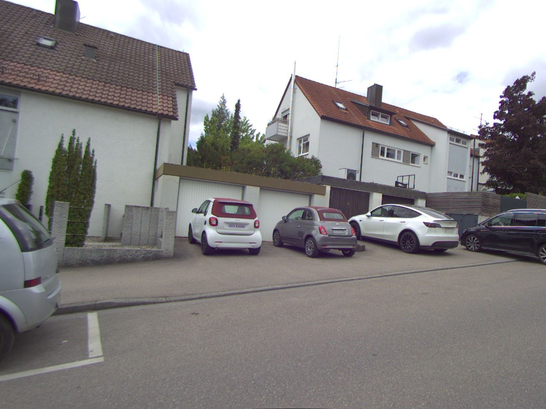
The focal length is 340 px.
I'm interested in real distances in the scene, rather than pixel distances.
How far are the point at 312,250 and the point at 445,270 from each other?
12.0ft

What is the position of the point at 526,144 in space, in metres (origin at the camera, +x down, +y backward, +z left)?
(-4.98, -27.52, -21.74)

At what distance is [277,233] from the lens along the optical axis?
11.9 m

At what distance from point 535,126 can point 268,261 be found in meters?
29.1

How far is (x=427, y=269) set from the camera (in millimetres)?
8620

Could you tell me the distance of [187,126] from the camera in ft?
57.2

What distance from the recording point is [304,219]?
35.0 ft

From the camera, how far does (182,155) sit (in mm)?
17278

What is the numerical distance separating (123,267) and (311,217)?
207 inches

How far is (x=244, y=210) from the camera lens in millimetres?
9687

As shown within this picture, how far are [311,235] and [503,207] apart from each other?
12.0 meters

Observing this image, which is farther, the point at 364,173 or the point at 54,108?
the point at 364,173

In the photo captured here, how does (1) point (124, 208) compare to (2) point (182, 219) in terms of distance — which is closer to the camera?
(1) point (124, 208)

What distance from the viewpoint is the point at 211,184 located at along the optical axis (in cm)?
1266

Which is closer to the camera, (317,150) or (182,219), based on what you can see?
(182,219)

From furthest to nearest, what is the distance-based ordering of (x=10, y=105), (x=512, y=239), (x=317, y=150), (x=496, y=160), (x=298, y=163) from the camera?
(x=496, y=160)
(x=317, y=150)
(x=298, y=163)
(x=10, y=105)
(x=512, y=239)

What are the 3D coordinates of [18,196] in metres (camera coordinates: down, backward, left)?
(-0.26, -12.11, 8.68)

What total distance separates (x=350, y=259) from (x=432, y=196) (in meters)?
9.85

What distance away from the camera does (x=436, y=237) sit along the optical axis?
10.8m

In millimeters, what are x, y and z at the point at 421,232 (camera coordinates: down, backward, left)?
(886, -10877, -4954)

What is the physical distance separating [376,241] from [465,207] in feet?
18.9

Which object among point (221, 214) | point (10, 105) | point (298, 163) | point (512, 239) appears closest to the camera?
point (221, 214)

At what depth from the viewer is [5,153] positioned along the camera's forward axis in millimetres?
12466
